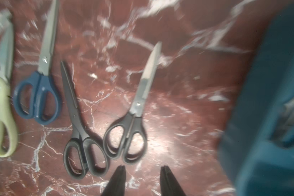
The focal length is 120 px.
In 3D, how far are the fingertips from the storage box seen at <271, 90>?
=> Close to 13.2 centimeters.
